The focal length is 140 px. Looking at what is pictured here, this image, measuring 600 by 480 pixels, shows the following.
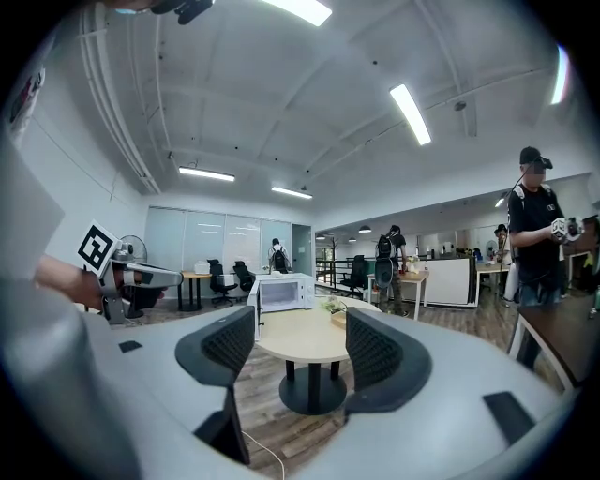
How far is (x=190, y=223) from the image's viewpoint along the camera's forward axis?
133.89 inches

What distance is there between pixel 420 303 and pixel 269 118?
521.8 cm

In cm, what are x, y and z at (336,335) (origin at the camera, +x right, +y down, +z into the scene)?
(19.4, 51.3, 66.6)

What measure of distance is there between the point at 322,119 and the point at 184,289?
5.318 metres

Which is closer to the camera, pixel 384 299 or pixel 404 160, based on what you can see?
pixel 384 299

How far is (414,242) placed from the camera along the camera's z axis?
14.550 ft

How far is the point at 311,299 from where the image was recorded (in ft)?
3.546

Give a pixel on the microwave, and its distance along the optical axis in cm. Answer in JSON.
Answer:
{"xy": [283, 292], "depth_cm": 129.7}

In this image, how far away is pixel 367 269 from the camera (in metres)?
3.763

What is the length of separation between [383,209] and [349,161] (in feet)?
5.631

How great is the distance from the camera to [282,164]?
3.921 metres

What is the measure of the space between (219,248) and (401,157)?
5.608 m

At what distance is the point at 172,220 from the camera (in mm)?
3120

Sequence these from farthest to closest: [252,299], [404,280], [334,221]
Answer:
[334,221] → [404,280] → [252,299]

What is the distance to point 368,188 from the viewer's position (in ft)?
12.475

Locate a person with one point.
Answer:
(536,224)

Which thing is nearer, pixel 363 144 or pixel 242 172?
pixel 363 144

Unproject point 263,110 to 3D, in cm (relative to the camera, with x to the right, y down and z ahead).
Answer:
(-71.5, -257.9, 219.9)

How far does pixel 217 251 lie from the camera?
3.745 metres
